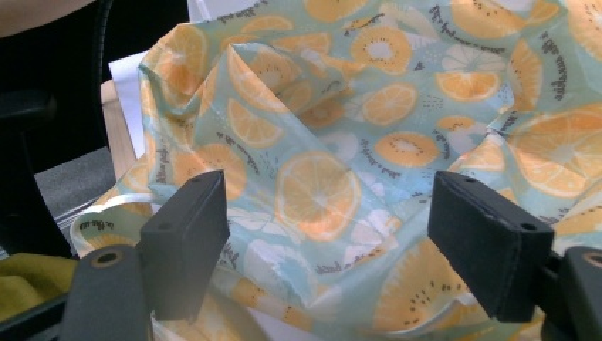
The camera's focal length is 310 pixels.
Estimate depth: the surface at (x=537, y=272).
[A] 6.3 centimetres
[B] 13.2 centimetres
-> A
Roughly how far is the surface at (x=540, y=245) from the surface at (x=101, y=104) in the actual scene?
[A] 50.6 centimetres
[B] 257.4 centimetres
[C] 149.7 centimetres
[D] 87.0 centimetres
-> A
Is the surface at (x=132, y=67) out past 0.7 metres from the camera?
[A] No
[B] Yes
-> A
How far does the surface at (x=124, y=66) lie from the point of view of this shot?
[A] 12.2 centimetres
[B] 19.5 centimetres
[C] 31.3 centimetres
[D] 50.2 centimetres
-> D
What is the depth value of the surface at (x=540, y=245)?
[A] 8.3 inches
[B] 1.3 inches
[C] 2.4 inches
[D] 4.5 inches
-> C
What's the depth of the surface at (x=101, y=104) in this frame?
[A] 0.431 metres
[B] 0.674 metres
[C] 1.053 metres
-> A
